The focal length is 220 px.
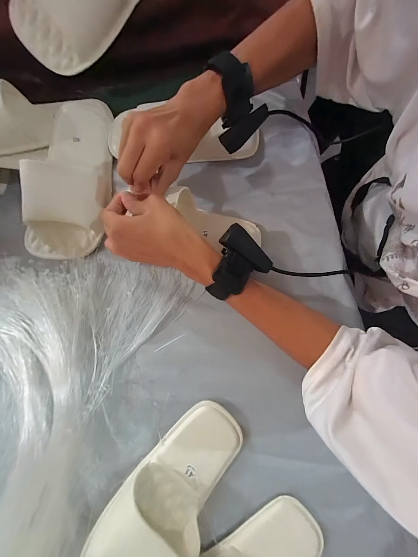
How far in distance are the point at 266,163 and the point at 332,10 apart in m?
0.158

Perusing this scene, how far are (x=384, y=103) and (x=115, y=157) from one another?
37.9 cm

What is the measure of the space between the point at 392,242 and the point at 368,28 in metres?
0.228

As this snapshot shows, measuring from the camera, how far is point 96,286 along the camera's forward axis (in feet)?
1.030

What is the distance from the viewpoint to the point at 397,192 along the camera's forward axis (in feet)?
0.733

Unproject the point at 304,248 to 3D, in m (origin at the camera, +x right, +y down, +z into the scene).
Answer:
(0.139, -0.043, 0.320)

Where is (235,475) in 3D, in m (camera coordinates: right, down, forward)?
(0.034, 0.246, 0.273)

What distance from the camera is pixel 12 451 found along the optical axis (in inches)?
10.94

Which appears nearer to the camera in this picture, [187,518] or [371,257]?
[187,518]

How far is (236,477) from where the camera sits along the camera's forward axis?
0.897 ft

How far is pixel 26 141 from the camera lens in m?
0.318

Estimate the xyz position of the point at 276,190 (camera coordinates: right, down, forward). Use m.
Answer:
(0.105, -0.136, 0.340)

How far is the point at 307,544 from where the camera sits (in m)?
0.251

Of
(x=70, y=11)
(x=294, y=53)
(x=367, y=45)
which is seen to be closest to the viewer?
(x=367, y=45)

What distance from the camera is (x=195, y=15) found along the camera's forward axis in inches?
12.36

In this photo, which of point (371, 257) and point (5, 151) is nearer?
point (5, 151)

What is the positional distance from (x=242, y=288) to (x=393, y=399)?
158 millimetres

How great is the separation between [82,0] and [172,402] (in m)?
0.538

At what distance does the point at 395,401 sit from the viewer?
0.180 m

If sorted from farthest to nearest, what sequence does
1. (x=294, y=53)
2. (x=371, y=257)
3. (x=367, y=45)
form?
(x=371, y=257)
(x=294, y=53)
(x=367, y=45)

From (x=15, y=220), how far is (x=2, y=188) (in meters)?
0.051

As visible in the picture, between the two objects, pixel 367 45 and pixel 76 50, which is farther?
pixel 76 50

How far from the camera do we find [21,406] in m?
0.289
